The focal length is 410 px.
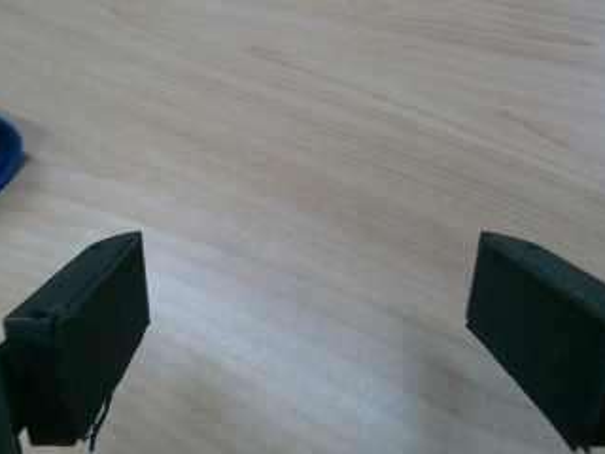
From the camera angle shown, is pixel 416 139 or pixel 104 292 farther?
pixel 416 139

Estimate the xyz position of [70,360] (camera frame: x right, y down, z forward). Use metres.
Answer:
(-0.036, 0.021, 0.062)

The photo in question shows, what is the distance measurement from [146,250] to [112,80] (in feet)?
0.324

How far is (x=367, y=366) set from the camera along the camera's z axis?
0.393 ft

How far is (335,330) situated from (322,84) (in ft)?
0.362

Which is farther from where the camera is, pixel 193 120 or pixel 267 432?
pixel 193 120

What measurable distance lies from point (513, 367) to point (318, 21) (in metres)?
0.183

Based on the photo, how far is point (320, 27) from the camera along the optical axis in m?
0.204

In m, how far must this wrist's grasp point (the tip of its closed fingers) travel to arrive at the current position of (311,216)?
0.035

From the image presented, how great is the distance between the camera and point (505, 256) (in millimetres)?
83

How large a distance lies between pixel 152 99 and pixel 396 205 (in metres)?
0.118

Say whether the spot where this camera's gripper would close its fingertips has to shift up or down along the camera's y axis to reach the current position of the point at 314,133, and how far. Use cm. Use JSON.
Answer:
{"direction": "up", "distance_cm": 4.4}

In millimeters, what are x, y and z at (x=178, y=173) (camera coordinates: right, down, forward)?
(-49, -21, 159)

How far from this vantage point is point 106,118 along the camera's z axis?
0.176 meters

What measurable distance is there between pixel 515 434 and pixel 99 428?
0.112 meters

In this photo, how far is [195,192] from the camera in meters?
0.153

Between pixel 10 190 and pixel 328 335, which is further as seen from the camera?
pixel 10 190

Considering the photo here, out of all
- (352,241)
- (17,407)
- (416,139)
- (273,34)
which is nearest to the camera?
(17,407)

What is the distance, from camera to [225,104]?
0.584ft

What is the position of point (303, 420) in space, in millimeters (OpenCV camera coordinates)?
(0, 53, 112)

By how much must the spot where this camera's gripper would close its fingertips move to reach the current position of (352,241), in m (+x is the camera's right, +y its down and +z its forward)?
(0.016, -0.002, 0.028)

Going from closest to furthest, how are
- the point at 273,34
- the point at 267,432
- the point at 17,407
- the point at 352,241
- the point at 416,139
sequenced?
the point at 17,407, the point at 267,432, the point at 352,241, the point at 416,139, the point at 273,34

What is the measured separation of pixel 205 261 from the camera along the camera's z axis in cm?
13.8

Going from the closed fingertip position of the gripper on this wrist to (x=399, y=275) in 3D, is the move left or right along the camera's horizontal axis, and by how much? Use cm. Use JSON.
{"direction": "right", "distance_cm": 3.0}

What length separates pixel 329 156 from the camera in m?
0.161

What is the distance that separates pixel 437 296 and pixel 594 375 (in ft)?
0.213

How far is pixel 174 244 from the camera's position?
14.2 cm
